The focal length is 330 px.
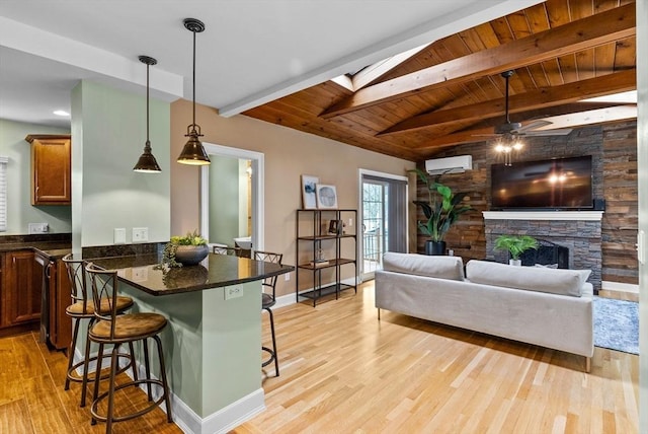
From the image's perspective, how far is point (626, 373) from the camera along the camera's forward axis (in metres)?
2.59

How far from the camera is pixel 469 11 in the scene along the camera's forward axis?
1981 millimetres

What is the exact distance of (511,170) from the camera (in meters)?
6.19

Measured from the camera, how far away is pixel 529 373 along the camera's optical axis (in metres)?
2.60

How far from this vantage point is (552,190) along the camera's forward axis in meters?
5.70

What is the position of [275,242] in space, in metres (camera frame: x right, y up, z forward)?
(-0.63, -0.34, 4.37)

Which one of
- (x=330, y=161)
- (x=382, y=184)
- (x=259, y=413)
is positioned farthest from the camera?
(x=382, y=184)

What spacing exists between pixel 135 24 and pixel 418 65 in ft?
9.61

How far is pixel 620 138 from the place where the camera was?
5.27 meters

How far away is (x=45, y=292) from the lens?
9.81 ft

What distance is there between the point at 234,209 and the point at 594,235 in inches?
230

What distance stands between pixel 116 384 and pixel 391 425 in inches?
79.6

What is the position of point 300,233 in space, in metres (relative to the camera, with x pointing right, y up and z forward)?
(-0.34, -0.24, 4.77)

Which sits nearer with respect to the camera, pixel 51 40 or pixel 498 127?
pixel 51 40

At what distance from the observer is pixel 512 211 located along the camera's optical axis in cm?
611

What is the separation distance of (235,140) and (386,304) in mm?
2599

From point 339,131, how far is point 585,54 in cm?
302

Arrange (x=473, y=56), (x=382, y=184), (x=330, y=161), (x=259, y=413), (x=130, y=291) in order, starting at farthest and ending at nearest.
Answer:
1. (x=382, y=184)
2. (x=330, y=161)
3. (x=473, y=56)
4. (x=130, y=291)
5. (x=259, y=413)

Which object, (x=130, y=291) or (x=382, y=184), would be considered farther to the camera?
(x=382, y=184)

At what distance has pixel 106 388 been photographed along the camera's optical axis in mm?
2389

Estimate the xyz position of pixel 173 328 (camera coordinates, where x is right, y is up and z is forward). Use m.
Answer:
(-0.96, -0.70, 2.11)

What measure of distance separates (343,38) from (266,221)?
2.49 m

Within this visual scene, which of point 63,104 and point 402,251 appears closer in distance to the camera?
point 63,104
